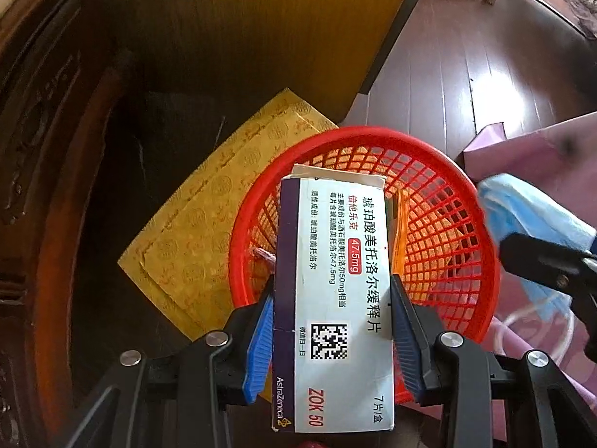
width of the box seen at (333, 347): 43 mm
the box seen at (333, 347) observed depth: 100 mm
